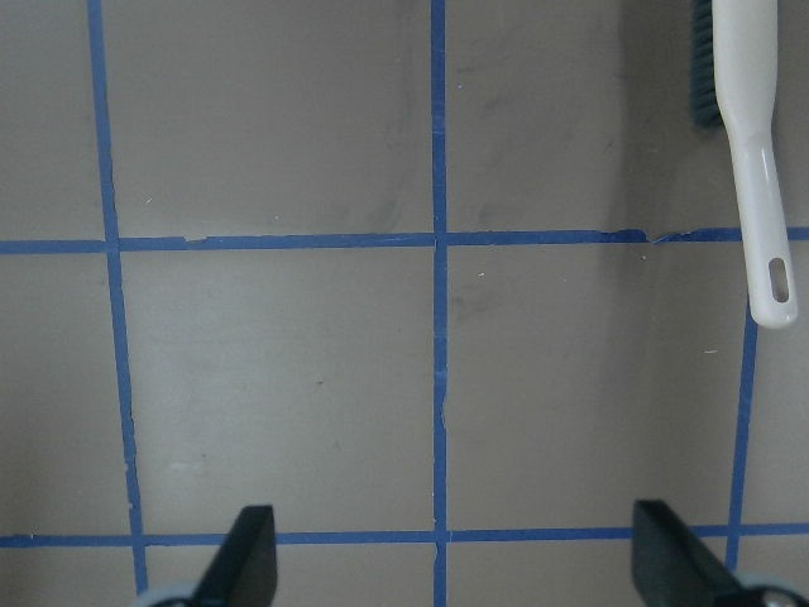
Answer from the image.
Move the jaws to point at the handle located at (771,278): how far each way?
1. left by 21 centimetres, down by 5 centimetres
2. right by 21 centimetres, down by 5 centimetres
3. left by 21 centimetres, up by 5 centimetres
4. right by 21 centimetres, up by 5 centimetres
4
Along the gripper's forward direction, how far do the fingertips have left to the handle?
1. 21 centimetres
2. 14 centimetres
1
